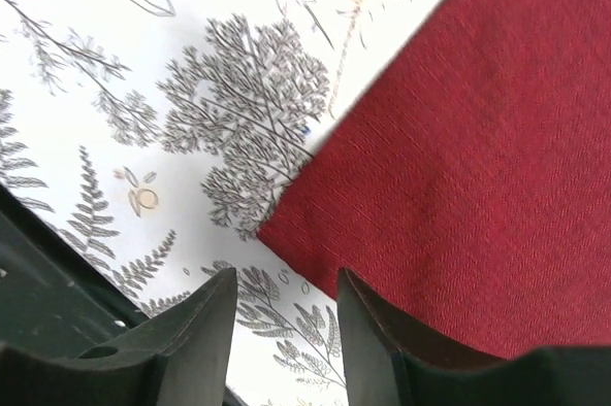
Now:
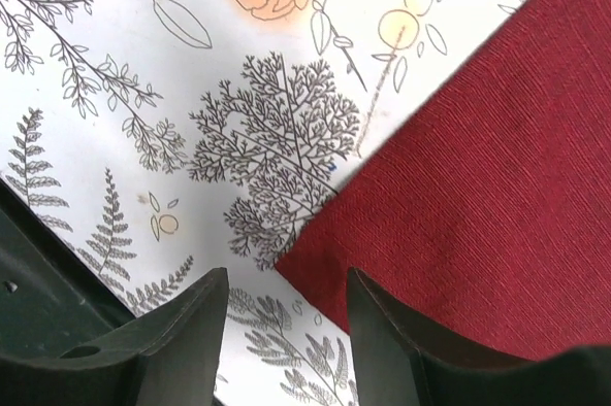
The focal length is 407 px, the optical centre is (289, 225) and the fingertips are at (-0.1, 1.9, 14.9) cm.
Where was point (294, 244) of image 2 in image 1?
[274, 212]
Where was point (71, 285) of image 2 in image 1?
[58, 268]
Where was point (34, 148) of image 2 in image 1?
[8, 130]
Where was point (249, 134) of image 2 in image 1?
[219, 101]
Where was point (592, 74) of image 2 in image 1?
[564, 15]
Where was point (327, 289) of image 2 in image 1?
[312, 256]
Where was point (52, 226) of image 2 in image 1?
[32, 207]
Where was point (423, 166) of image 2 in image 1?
[397, 122]
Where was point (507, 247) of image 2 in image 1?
[489, 201]
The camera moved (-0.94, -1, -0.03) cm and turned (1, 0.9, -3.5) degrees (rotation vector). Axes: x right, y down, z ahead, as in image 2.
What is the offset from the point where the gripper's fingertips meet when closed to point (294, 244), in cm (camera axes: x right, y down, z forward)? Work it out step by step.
Match in image 1: (274, 212)
Lens distortion: small
Corrected for the turn = (274, 212) rotated by (-1, -0.9, 3.5) degrees = (268, 218)
Disparity in x = 268 - 294 = -26 px
Pixels from centre = 268 - 289 = -21 px
Depth = (focal length * move right - pixels from centre * move ahead) / disparity = (407 * (-0.94) - (-21) * (-0.03)) / (-26) = (-382.58 - 0.63) / (-26) = -383.21 / (-26) = 14.7 cm
Right of the camera = (x - centre x) * depth / focal length = (294 - 289) * 14.7 / 407 = 0.2 cm
Down from the camera = (y - centre y) * depth / focal length = (244 - 225) * 14.7 / 407 = 0.7 cm
From the fingertips = (right, down, depth) - fingertips = (0.2, 0.7, 14.7) - (-0.1, 1.9, 14.9) = (0.3, -1.2, -0.2) cm
Would the fingertips close on that exact spot? maybe
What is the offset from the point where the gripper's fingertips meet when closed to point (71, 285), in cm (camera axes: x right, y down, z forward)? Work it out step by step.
Match in image 1: (58, 268)
Lens distortion: small
Corrected for the turn = (58, 268) rotated by (-1, -0.9, 3.5) degrees = (47, 261)
Disparity in x = 47 - 71 = -24 px
Pixels from centre = 47 - 289 = -242 px
Depth = (focal length * move right - pixels from centre * move ahead) / disparity = (407 * (-0.94) - (-242) * (-0.03)) / (-24) = (-382.58 - 7.26) / (-24) = -389.84 / (-24) = 16.2 cm
Right of the camera: about -8.8 cm
Down from the camera: about 2.5 cm
From the fingertips = (right, down, depth) - fingertips = (-8.8, 2.5, 16.2) - (-0.1, 1.9, 14.9) = (-8.7, 0.6, 1.3) cm
Would the fingertips close on that exact spot? no
